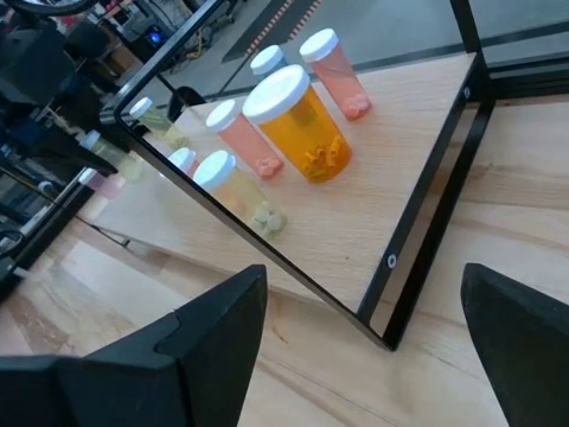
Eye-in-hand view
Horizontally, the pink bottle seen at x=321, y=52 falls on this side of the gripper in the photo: left
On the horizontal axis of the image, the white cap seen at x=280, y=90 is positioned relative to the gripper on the left.
